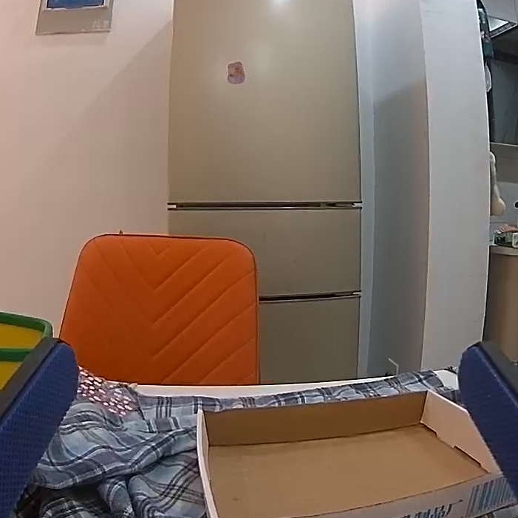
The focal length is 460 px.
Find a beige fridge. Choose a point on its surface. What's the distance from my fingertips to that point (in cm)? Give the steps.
Where the fingertips would meet: pixel (264, 328), depth ~ 13.1 cm
Beige fridge: pixel (264, 139), depth ~ 119.3 cm
Ahead = object depth - fingertip depth = 119.3 - 13.1 = 106.2 cm
Right of the fingertips ~ 0.0 cm
Down from the fingertips ~ -22.3 cm
Distance = sqrt(ahead**2 + right**2 + down**2) = sqrt(106.2**2 + 0.0**2 + (-22.3)**2) = 108.5 cm
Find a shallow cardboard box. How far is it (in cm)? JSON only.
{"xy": [297, 482], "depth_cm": 32.8}
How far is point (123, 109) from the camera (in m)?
1.635
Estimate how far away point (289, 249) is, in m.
1.203
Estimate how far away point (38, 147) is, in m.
1.589
